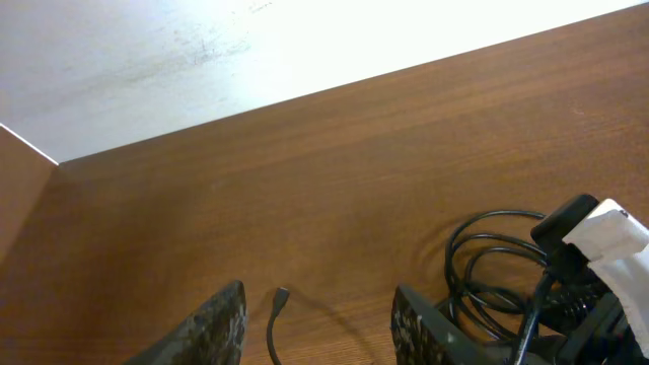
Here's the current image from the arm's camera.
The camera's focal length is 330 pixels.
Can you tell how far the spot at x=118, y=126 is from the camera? 63.2 cm
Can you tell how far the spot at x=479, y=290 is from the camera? 34.0 cm
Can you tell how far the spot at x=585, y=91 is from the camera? 46.5 cm
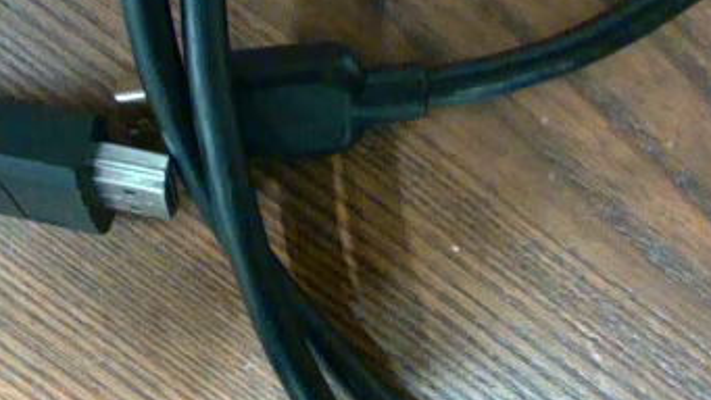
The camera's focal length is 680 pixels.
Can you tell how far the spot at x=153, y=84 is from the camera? 8.4 cm
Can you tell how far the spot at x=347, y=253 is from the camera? 10.3 cm
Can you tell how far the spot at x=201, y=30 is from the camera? 8.1 cm
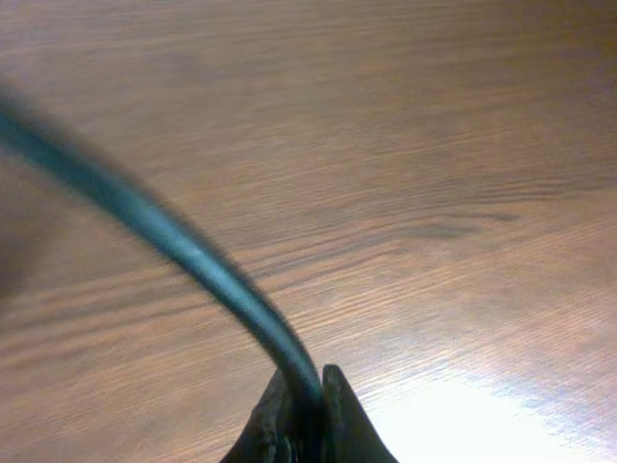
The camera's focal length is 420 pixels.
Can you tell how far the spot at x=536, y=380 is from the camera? 27.7 cm
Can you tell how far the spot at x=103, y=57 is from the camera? 26.8 cm
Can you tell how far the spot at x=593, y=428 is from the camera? 27.7 cm
